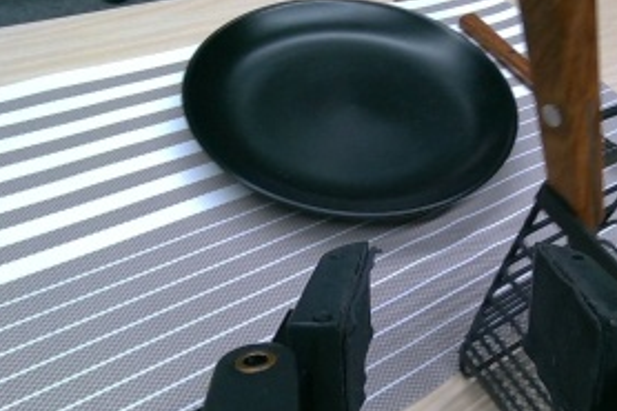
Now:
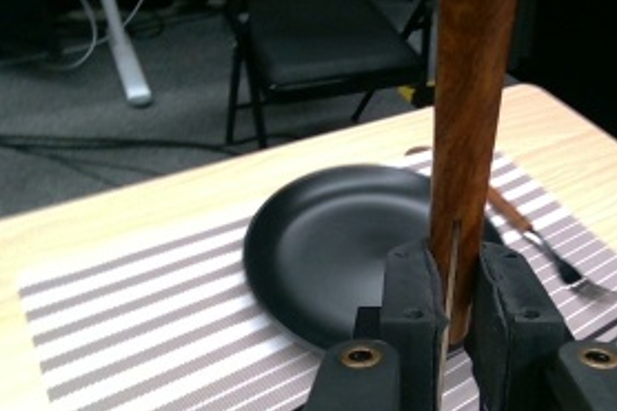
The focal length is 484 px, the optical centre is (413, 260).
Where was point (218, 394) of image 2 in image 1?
[149, 247]
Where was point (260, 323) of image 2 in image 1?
[207, 172]
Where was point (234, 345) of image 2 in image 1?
[170, 195]
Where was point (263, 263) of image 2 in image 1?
[207, 103]
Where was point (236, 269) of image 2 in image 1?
[178, 114]
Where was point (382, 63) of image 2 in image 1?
out of view
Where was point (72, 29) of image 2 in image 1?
out of view
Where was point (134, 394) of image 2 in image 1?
[40, 245]
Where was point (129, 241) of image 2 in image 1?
[45, 77]
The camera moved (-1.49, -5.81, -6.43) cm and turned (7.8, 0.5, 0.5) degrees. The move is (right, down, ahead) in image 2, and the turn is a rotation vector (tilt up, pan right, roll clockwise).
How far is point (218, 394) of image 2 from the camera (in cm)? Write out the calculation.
Match in image 1: (149, 247)
Lens distortion: small
Corrected for the turn = (149, 247) rotated by (-7.8, -0.5, -0.5) degrees = (142, 316)
Disparity in y = 316 - 394 = -78 px
Pixels from centre = 316 - 260 = 56 px
Depth = (focal length * move down - pixels from centre * move ahead) / disparity = (484 * (-5.81) - 56 * (-6.43)) / (-78) = (-2812.04 - (-360.08)) / (-78) = -2451.96 / (-78) = 31.4 cm
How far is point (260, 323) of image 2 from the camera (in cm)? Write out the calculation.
Match in image 1: (207, 172)
Lens distortion: small
Corrected for the turn = (207, 172) rotated by (-7.8, -0.5, -0.5) degrees = (205, 240)
Disparity in y = 240 - 323 = -83 px
Pixels from centre = 240 - 260 = -20 px
Depth = (focal length * move down - pixels from centre * move ahead) / disparity = (484 * (-5.81) - (-20) * (-6.43)) / (-83) = (-2812.04 - 128.6) / (-83) = -2940.64 / (-83) = 35.4 cm
